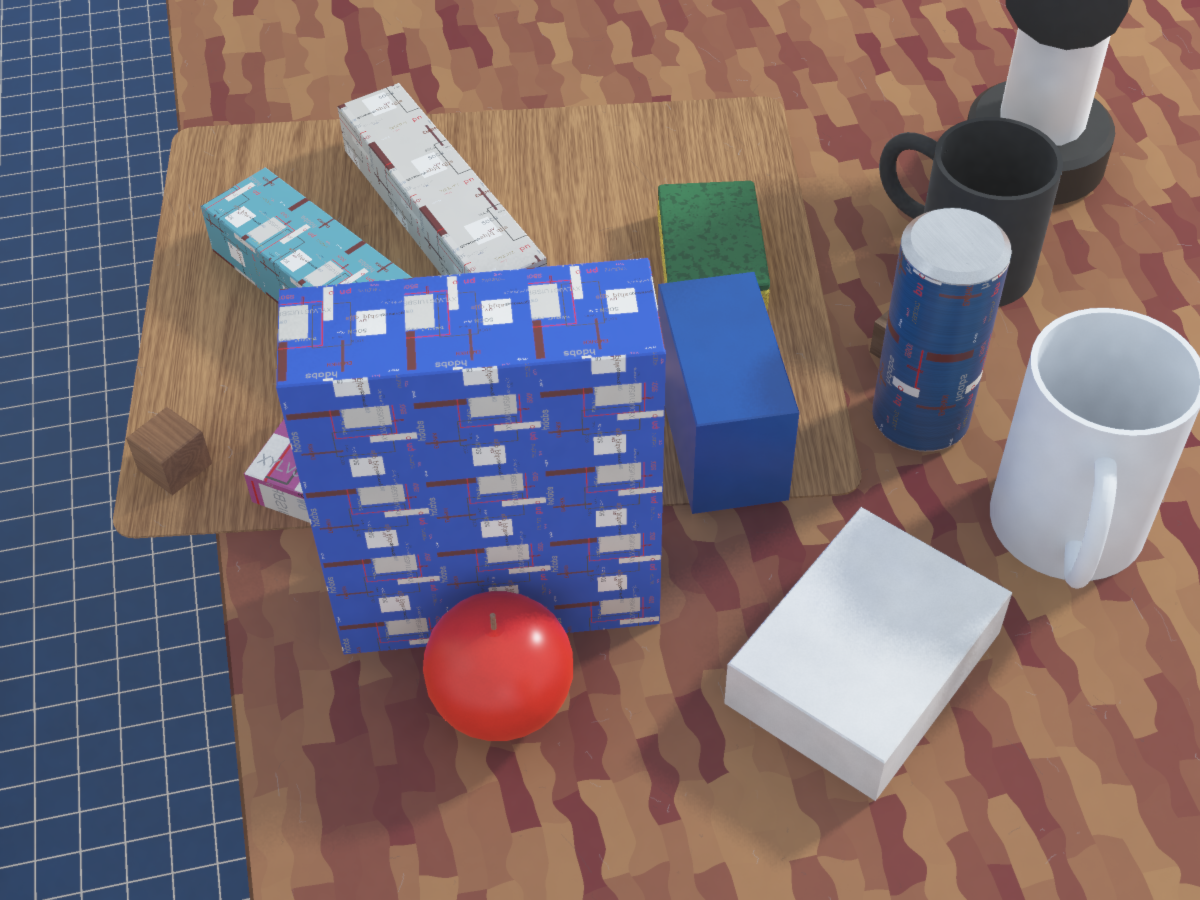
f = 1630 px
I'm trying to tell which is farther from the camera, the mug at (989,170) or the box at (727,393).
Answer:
mug
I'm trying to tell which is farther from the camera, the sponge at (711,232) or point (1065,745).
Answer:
sponge at (711,232)
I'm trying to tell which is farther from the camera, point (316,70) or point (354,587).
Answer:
point (316,70)
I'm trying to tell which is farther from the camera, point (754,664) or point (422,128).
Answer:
point (422,128)
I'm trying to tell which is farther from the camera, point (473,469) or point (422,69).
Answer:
point (422,69)
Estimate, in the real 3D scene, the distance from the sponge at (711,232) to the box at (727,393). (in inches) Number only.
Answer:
6.8
